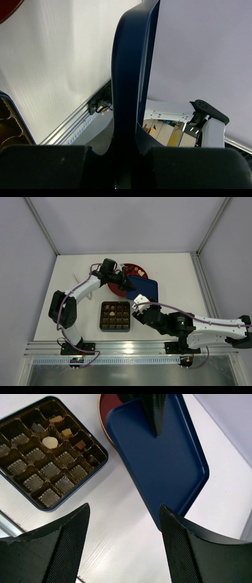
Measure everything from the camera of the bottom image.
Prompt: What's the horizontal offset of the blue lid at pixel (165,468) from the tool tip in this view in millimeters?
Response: right: 62

